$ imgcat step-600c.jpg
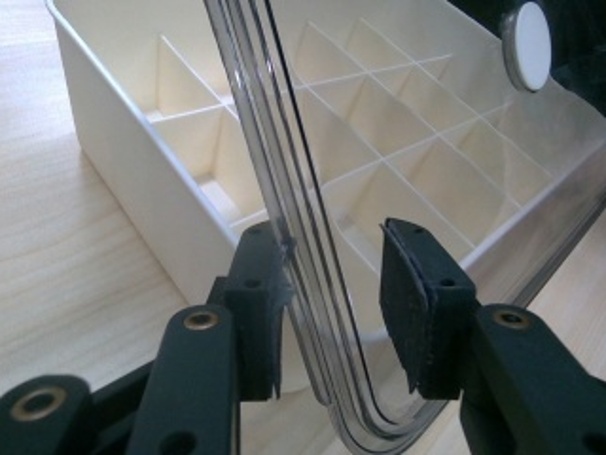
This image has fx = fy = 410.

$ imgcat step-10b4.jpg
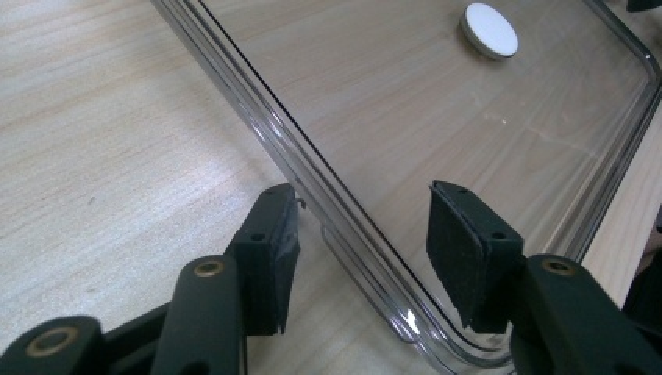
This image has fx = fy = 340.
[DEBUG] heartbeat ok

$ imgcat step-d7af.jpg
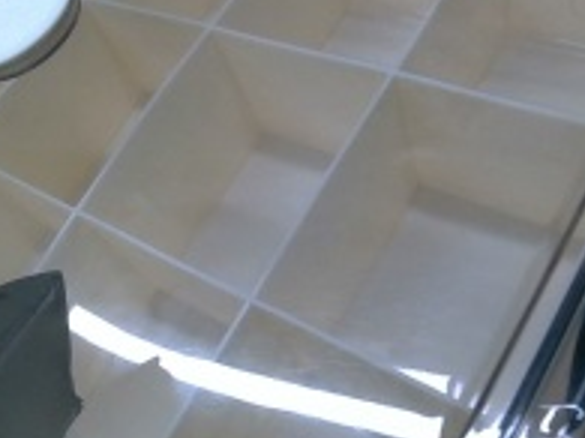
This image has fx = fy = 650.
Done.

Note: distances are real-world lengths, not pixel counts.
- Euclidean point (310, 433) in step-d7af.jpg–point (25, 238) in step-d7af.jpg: 113 mm
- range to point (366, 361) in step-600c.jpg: 104 mm
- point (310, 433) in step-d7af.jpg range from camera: 163 mm
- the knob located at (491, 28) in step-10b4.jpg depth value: 188 mm
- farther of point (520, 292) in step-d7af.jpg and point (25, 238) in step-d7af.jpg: point (25, 238) in step-d7af.jpg
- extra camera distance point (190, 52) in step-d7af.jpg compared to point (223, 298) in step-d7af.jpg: 30 mm
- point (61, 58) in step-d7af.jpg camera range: 206 mm
